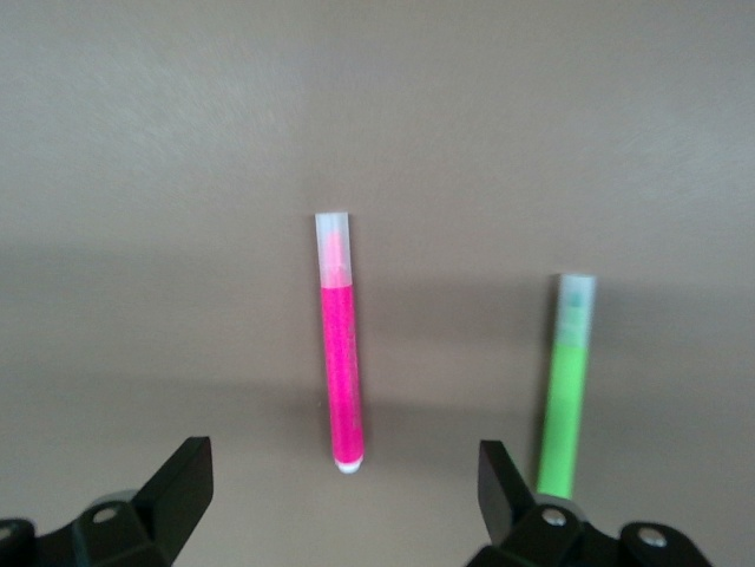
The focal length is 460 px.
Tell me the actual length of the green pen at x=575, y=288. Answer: 11.4cm
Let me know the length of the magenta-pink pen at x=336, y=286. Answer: 13.1cm
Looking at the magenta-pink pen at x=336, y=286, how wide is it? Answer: 1.5cm
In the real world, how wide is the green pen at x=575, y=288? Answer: 1.6cm
